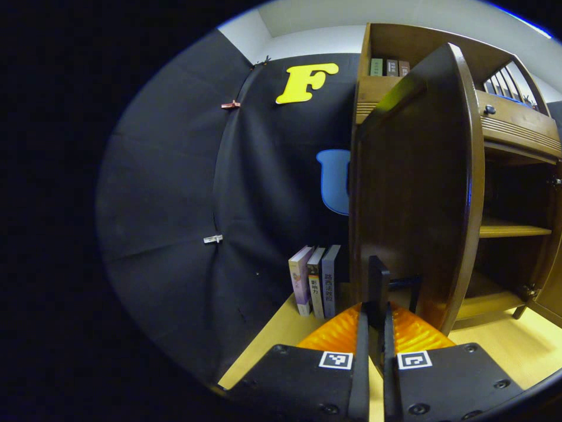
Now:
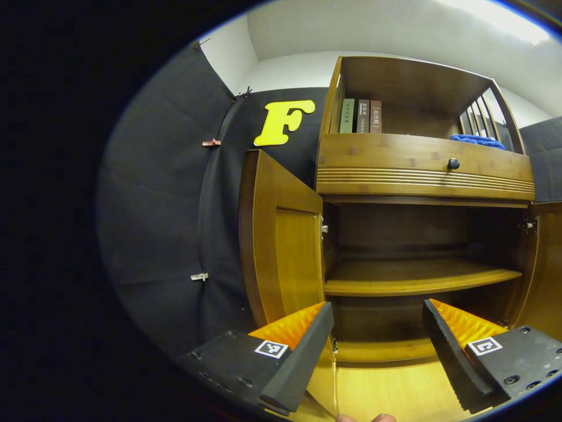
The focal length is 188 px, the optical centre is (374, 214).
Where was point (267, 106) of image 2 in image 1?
[289, 70]
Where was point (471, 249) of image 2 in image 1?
[497, 210]
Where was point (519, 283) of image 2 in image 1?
[547, 242]
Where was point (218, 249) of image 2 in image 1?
[235, 210]
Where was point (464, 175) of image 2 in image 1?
[500, 122]
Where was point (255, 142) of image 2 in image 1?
[278, 100]
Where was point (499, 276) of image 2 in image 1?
[530, 230]
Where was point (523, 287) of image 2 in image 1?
[551, 247]
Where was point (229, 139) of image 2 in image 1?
[249, 101]
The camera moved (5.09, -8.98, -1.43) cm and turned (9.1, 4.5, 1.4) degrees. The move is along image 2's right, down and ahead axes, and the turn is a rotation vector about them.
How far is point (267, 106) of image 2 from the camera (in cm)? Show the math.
In image 1: (289, 70)
Lens distortion: too large to triangulate
Depth by eye ≈ 72.9 cm
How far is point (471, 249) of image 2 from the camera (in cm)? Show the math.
In image 1: (497, 210)
Lens distortion: too large to triangulate
Depth by eye ≈ 71.7 cm
